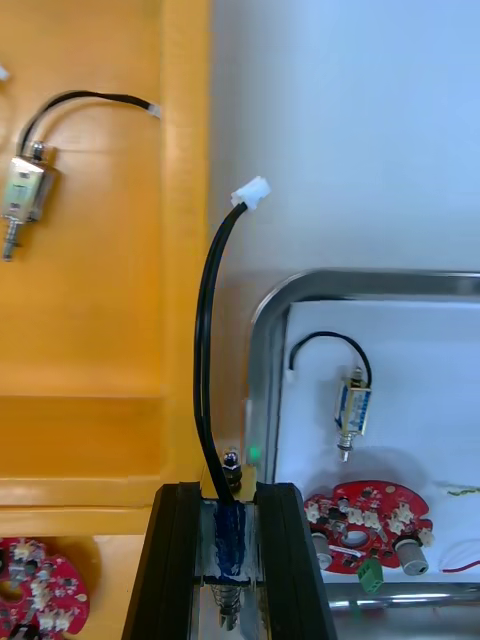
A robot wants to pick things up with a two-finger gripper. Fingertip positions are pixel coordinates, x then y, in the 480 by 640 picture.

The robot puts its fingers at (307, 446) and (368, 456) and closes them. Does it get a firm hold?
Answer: No

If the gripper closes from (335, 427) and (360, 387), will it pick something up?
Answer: No

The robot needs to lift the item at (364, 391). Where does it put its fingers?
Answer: [[318, 400], [377, 408]]

